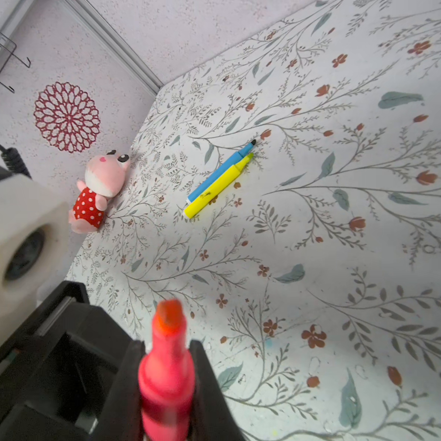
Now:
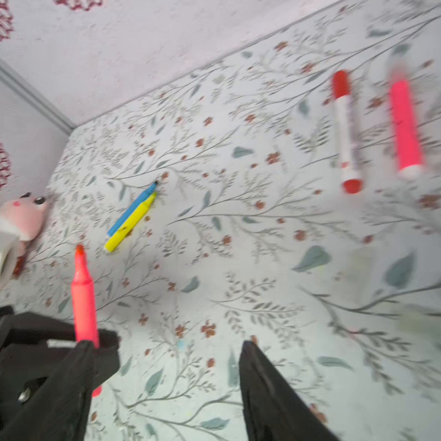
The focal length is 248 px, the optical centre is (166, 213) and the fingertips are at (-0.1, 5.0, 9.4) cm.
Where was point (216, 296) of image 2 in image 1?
[330, 297]
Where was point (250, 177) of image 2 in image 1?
[412, 136]
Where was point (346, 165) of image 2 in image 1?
out of view
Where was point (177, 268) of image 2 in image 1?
[273, 250]
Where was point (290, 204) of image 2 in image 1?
out of view
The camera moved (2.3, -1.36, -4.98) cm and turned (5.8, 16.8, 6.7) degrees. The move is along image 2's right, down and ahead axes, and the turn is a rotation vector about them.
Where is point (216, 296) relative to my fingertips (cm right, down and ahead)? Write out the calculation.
Same point in image 1: (330, 297)
Lens distortion: small
Corrected for the turn = (330, 297) rotated by (-5.8, -16.8, -6.7) degrees = (253, 298)
Disparity in x = 253 − 216 = 37 px
Pixels from centre = 253 − 166 = 87 px
Depth = (focal length × move right − pixels from centre × move ahead) / disparity = (248 × 2.3 − 87 × (-4.98)) / 37 = (570.4 − (-433.26)) / 37 = 1003.66 / 37 = 27.1 cm
Right of the camera ≈ 5.4 cm
Down from the camera ≈ 8.5 cm
From the fingertips = (right, down, depth) − fingertips = (5.4, 8.5, 27.1) − (-0.1, 5.0, 9.4) = (5.5, 3.5, 17.7) cm
Between the fingers? no
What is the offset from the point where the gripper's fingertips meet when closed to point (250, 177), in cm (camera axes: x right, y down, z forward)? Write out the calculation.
Same point in image 1: (412, 136)
Lens distortion: small
Corrected for the turn = (412, 136) rotated by (-5.8, -16.8, -6.7) degrees = (287, 156)
Disparity in x = 287 − 250 = 37 px
Pixels from centre = 287 − 166 = 121 px
Depth = (focal length × move right − pixels from centre × move ahead) / disparity = (248 × 2.3 − 121 × (-4.98)) / 37 = (570.4 − (-602.58)) / 37 = 1172.98 / 37 = 31.7 cm
Right of the camera ≈ 10.7 cm
Down from the camera ≈ -4.3 cm
From the fingertips = (right, down, depth) − fingertips = (10.7, -4.3, 31.7) − (-0.1, 5.0, 9.4) = (10.8, -9.3, 22.3) cm
Between the fingers? no
